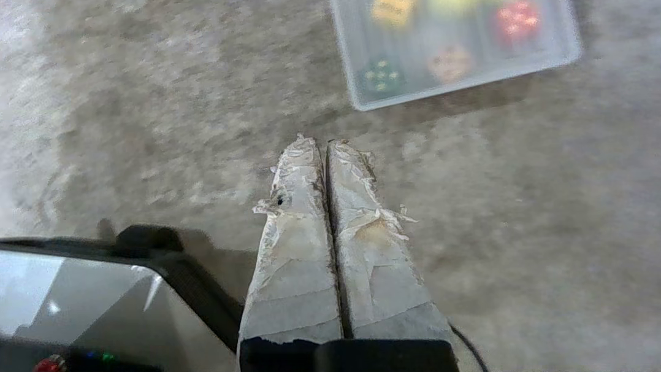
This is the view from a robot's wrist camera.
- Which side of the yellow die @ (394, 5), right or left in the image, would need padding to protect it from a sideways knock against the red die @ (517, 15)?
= right
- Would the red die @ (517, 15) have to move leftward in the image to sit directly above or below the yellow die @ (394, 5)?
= yes
